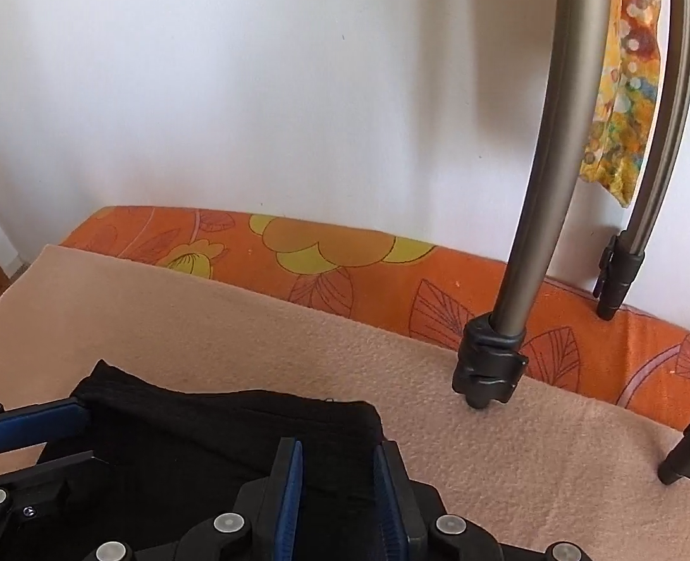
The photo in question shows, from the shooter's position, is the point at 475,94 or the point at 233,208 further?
the point at 233,208

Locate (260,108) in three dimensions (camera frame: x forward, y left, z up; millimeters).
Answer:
(257, 58, 125)

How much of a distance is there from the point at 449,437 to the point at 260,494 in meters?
0.111

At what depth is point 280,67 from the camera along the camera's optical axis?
226 mm

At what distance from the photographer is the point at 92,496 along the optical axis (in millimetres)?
146

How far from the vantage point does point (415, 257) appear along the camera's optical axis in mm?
264

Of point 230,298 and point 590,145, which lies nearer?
point 590,145

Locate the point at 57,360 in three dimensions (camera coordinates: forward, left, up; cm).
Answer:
(24.8, 23.1, -5.5)

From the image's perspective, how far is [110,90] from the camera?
30.6cm

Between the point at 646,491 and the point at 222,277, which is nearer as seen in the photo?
the point at 646,491

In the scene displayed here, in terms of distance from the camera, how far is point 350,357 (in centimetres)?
20.8

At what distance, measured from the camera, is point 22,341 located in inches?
11.07

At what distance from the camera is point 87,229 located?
43.6cm

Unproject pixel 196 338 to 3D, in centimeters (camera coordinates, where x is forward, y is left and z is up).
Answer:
(23.6, 9.5, -3.5)

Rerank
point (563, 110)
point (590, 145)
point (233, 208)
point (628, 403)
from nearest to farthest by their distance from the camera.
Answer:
1. point (563, 110)
2. point (590, 145)
3. point (628, 403)
4. point (233, 208)

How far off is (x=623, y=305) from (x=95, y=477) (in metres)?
0.331

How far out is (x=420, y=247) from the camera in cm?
27.1

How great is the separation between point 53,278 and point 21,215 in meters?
0.686

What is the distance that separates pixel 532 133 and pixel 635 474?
18.2 cm

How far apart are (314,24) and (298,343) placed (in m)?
0.191

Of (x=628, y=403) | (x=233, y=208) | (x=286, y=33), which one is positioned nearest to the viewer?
(x=628, y=403)

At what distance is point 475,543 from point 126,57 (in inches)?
15.53

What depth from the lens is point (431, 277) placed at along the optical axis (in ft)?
0.819
